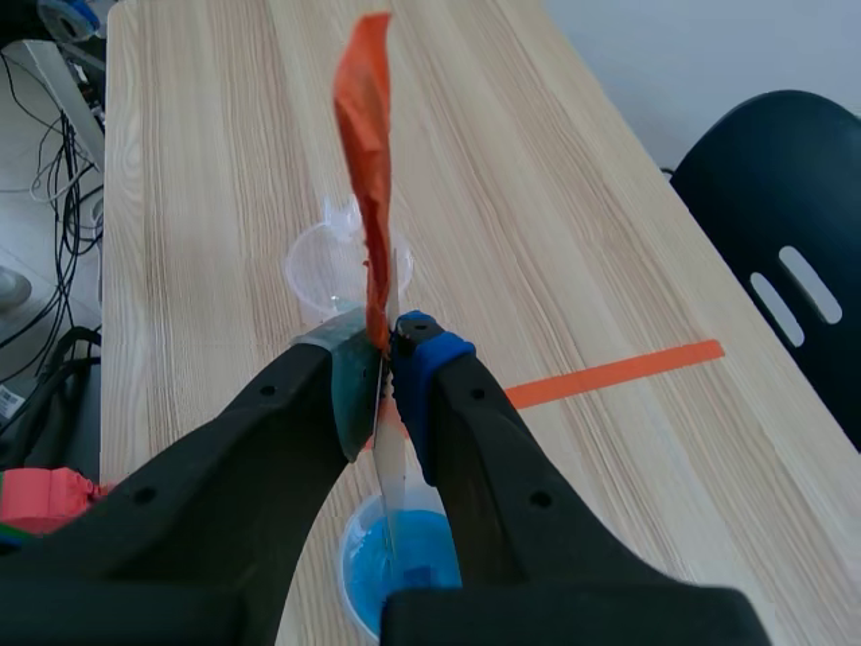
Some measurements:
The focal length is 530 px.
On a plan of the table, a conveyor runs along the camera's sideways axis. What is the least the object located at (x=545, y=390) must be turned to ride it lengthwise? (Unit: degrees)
16
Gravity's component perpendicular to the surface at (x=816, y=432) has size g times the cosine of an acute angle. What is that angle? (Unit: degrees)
0
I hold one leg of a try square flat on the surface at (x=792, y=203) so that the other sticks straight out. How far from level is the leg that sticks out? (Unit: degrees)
16
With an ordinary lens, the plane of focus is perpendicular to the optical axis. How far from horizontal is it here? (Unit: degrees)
30
